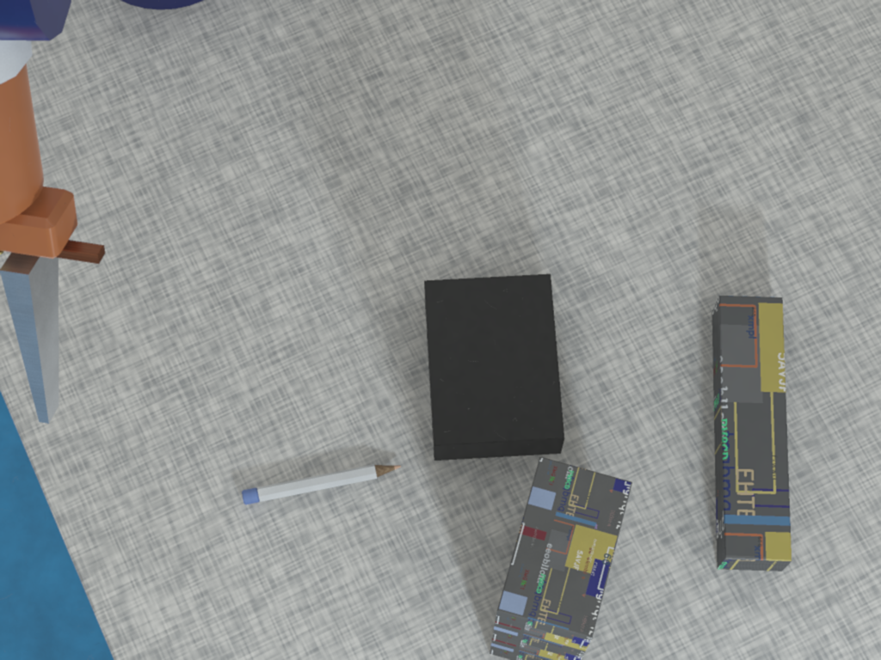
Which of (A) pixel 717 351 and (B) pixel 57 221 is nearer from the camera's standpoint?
(B) pixel 57 221

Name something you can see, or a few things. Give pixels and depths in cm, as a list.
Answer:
- pencil (315, 483): 123.5 cm

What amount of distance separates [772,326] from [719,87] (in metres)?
0.218

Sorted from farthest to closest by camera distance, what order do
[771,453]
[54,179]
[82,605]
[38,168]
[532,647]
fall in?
[82,605] > [54,179] > [771,453] > [532,647] > [38,168]

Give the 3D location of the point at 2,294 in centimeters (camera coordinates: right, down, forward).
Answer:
(-33.2, -2.7, 129.4)

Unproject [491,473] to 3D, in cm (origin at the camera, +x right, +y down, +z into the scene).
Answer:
(3.7, 10.5, 124.7)

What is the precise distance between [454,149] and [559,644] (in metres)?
0.425

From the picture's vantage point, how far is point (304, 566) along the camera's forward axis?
1.225 meters

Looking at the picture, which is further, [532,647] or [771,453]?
[771,453]

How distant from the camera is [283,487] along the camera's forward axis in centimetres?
123.4

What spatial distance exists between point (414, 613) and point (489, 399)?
6.35 inches

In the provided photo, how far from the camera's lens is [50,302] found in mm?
874

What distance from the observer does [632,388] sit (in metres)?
1.269

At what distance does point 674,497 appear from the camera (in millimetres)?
1242

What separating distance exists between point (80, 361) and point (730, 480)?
48.5 centimetres

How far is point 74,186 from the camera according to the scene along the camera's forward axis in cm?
132.3

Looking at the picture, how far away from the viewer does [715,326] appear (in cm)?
126.8

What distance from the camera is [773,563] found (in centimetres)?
119.7
